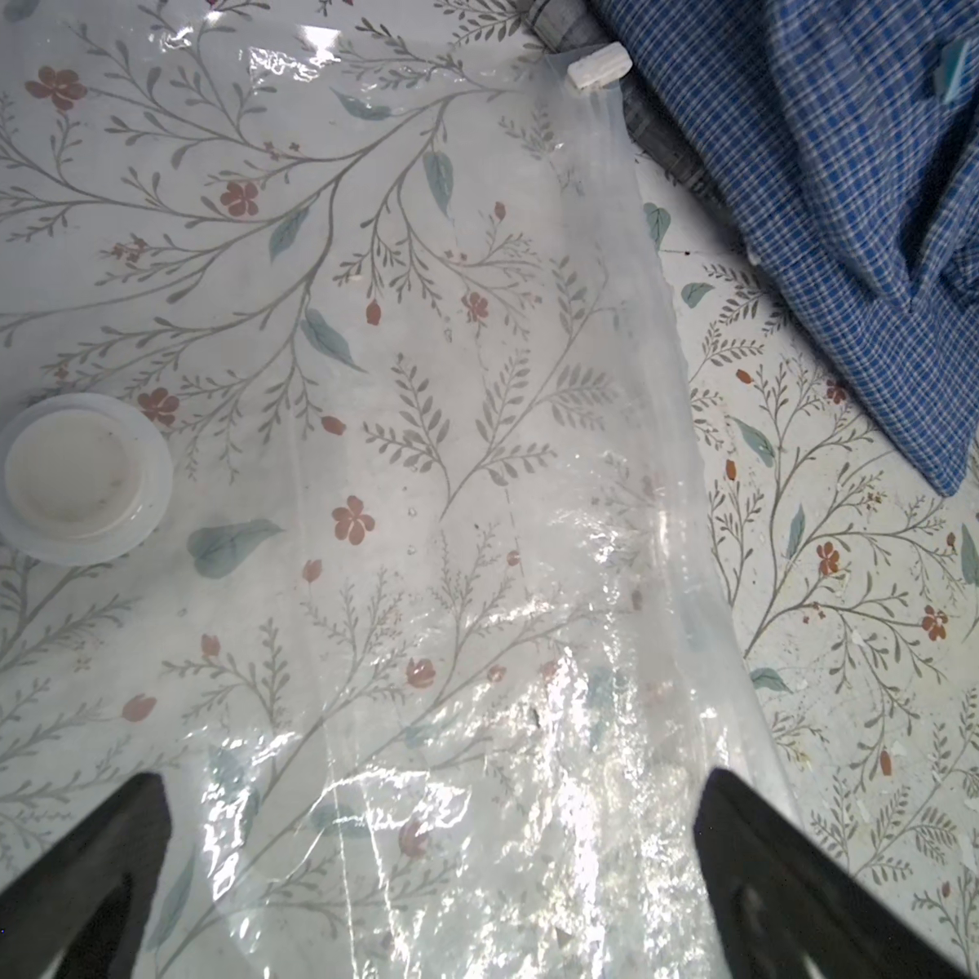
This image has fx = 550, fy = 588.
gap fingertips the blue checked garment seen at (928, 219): 35.3 centimeters
